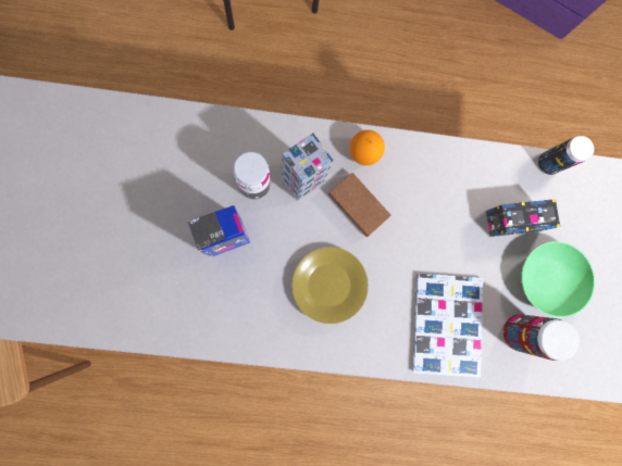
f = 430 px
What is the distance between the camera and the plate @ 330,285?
1.018m.
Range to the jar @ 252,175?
0.894m.
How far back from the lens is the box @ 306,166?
0.851m.
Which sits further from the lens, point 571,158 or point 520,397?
Point 520,397.
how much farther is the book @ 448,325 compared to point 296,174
0.160m.
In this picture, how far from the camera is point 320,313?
0.999m.
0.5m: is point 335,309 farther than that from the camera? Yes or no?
Yes.
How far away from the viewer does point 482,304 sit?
1.029m.
